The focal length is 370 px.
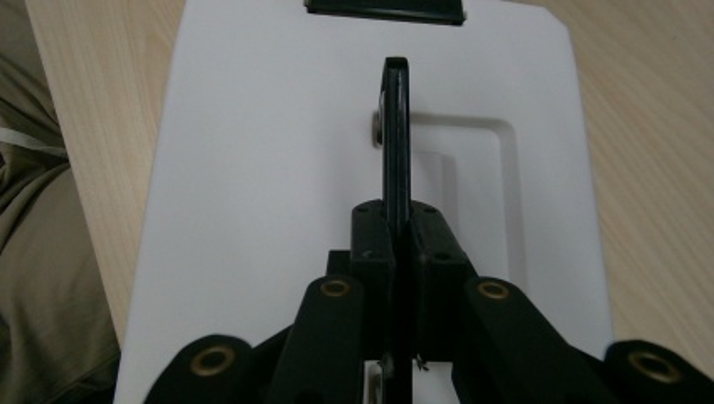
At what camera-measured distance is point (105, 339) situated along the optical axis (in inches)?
11.72

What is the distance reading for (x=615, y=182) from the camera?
0.221m

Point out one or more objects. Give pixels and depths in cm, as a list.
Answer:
- lid handle (396, 127): 10.3 cm

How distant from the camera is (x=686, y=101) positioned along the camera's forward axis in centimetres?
23.6

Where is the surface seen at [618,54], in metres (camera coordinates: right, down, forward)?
(0.177, -0.099, 0.245)

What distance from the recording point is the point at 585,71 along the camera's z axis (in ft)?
0.791

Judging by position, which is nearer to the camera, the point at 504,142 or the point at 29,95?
the point at 504,142

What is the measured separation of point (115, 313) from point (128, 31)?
18.4cm

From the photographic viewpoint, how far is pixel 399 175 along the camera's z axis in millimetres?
100

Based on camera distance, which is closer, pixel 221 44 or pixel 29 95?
pixel 221 44

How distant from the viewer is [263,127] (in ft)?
0.536

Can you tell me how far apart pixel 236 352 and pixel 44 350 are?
1.086 ft

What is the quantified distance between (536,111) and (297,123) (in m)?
0.109

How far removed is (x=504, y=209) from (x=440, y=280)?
0.099 meters

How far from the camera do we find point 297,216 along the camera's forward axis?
0.496 feet

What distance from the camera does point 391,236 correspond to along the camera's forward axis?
3.74 inches

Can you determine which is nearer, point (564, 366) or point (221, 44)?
point (564, 366)

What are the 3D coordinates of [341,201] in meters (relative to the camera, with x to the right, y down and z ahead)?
(-0.007, 0.000, 0.155)
